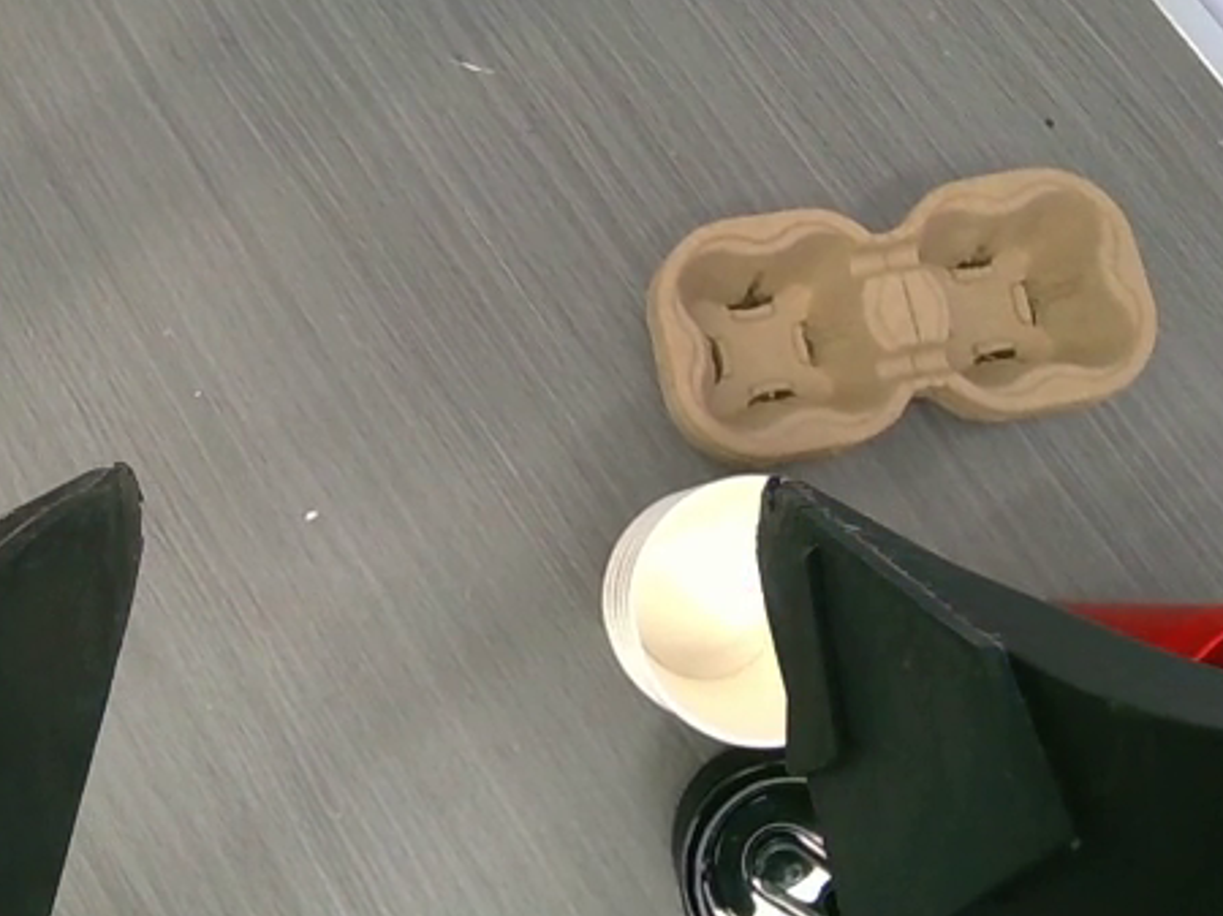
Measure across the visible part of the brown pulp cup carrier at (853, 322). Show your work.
Actual size ≈ 21.6 cm
Edge pixels: (656, 360), (1139, 268)
Size in pixels = sqrt((1139 - 656)^2 + (360 - 268)^2) = 492 px
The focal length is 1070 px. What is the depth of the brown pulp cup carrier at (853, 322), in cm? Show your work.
Distance from the camera = focal length * actual size / size in pixels = 1070 * 21.6 / 492 = 47.0 cm
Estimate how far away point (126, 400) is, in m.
0.511
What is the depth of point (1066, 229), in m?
0.474
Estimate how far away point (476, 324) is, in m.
0.519
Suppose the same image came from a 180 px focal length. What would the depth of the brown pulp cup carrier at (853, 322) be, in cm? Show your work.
Distance from the camera = focal length * actual size / size in pixels = 180 * 21.6 / 492 = 7.9 cm
